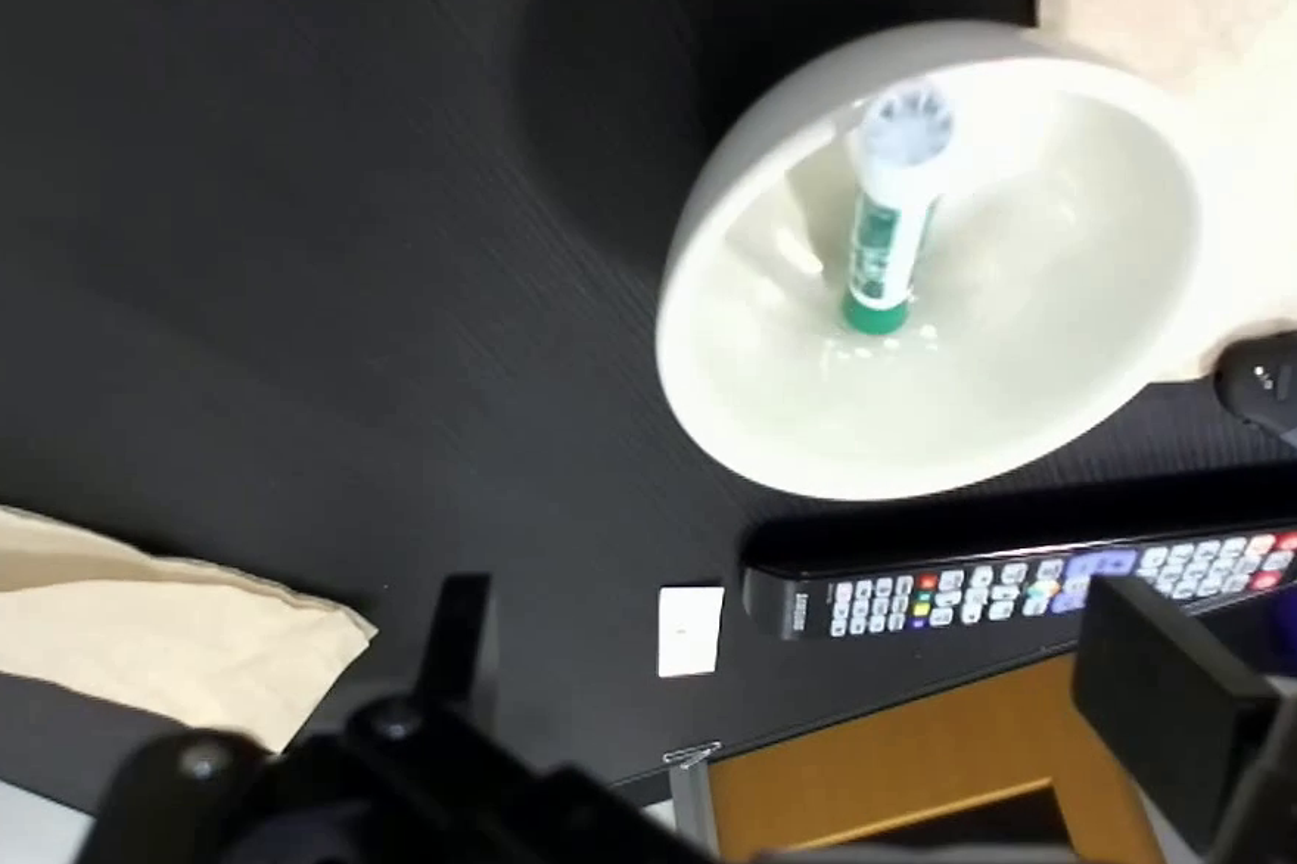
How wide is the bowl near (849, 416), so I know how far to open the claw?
4.8 inches

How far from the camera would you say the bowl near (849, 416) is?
11.7 inches

